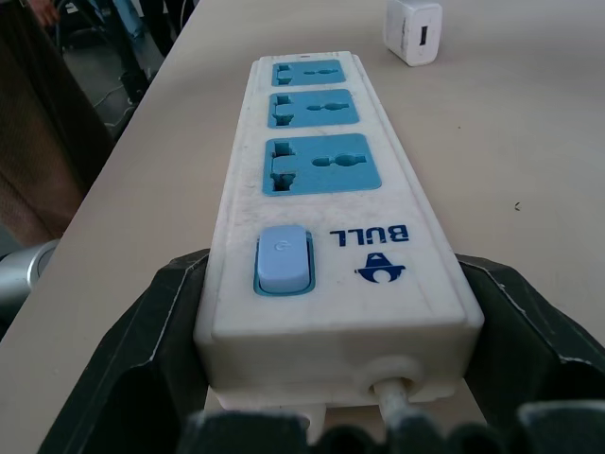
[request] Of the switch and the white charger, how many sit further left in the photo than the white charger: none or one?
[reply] One
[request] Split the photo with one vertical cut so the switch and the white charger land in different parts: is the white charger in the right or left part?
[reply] Right
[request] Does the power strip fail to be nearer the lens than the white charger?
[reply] No
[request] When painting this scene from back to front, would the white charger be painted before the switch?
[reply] Yes
